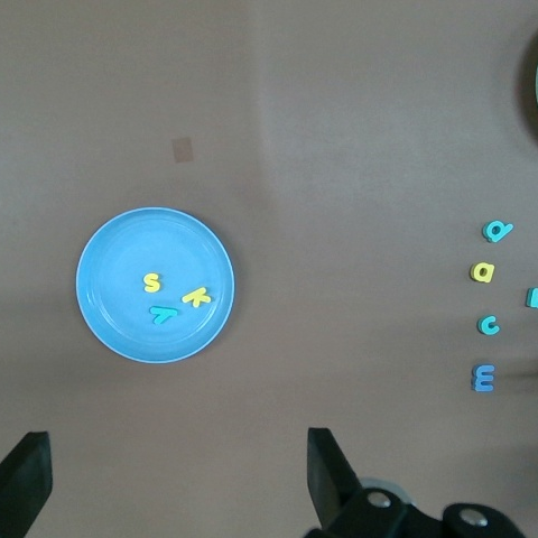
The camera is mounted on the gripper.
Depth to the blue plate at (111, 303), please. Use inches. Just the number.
22.2
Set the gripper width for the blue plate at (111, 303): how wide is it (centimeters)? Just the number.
19.8
